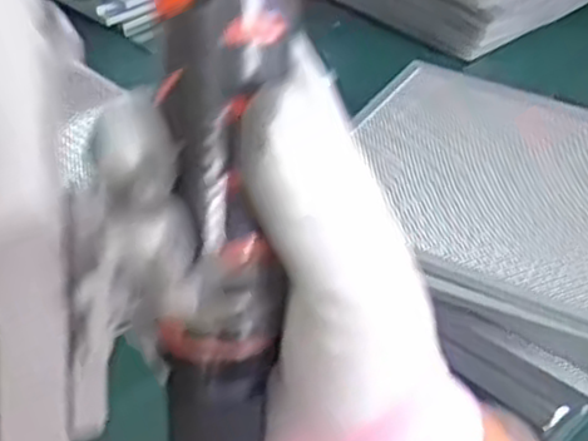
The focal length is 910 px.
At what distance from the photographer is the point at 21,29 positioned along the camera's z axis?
171 mm

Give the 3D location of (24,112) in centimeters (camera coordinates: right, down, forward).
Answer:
(-5.1, -2.0, 17.5)

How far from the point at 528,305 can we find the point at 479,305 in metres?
0.04

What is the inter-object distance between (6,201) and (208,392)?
3.66 inches

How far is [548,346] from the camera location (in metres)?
0.65

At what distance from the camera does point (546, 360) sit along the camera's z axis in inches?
25.45

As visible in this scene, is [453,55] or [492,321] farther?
[453,55]

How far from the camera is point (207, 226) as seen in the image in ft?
0.76

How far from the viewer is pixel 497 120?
2.725 feet

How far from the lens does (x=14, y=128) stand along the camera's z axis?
175 mm

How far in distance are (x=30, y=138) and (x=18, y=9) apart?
0.079 feet

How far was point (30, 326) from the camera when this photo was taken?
211 millimetres

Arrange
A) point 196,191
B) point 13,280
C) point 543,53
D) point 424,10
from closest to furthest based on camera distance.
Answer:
point 13,280 → point 196,191 → point 424,10 → point 543,53

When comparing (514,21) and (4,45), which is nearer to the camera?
(4,45)

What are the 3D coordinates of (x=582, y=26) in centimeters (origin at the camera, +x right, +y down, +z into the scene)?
(41.5, -27.9, 128.9)

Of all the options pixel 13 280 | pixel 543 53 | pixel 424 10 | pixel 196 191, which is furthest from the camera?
pixel 543 53

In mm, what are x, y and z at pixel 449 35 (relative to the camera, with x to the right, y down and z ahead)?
(193, -230, 1122)

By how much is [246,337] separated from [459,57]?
3.113 feet

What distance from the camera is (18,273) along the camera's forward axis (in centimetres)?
20.5

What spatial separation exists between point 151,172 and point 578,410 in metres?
0.51

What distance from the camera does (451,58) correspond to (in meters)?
1.15

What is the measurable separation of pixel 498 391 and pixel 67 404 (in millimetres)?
525

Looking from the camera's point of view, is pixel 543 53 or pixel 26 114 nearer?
pixel 26 114
